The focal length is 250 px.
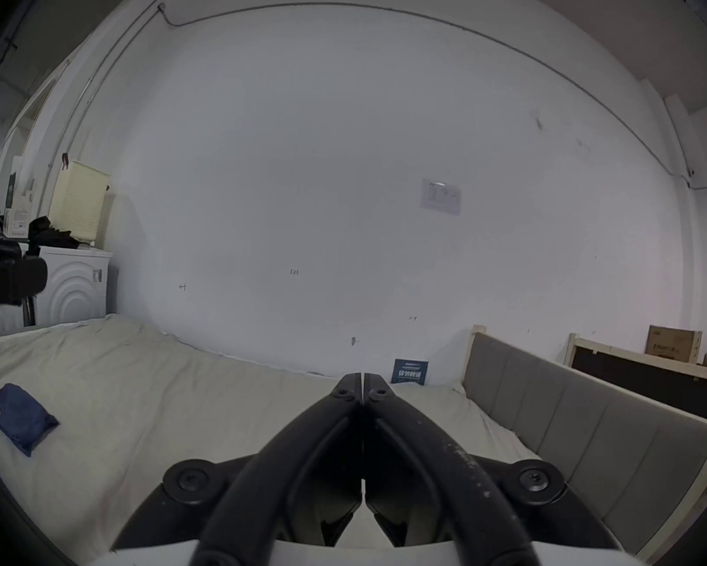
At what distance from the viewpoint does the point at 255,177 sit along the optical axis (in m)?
1.144

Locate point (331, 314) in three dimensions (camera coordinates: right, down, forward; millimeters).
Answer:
(-105, 150, 1173)

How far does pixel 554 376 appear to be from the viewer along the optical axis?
0.523 metres

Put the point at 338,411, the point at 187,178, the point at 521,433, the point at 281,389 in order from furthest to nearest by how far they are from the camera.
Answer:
the point at 187,178
the point at 281,389
the point at 521,433
the point at 338,411

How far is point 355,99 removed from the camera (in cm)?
114.1

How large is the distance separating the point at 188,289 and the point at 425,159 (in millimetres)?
1453

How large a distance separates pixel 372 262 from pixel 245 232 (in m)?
0.655

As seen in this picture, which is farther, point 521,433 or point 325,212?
point 325,212

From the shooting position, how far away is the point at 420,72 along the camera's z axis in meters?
1.143

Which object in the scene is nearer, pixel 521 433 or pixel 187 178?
pixel 521 433

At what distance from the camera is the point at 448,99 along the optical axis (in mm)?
1152

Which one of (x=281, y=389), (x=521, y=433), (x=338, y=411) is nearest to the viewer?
(x=338, y=411)

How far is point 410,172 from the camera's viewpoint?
116.4 cm

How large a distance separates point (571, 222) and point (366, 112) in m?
1.508

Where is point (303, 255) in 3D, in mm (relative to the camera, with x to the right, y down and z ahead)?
(-239, -129, 1163)

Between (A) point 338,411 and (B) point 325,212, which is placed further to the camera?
(B) point 325,212

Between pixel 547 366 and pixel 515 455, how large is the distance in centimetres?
28.2

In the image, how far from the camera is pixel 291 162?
114.6 cm

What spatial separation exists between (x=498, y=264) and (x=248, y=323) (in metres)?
1.338

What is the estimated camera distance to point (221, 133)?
1.131 meters

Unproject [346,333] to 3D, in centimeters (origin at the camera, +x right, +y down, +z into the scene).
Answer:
(-3.3, 24.1, 117.7)

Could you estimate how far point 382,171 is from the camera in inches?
45.68

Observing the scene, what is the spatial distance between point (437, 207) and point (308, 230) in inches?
25.91
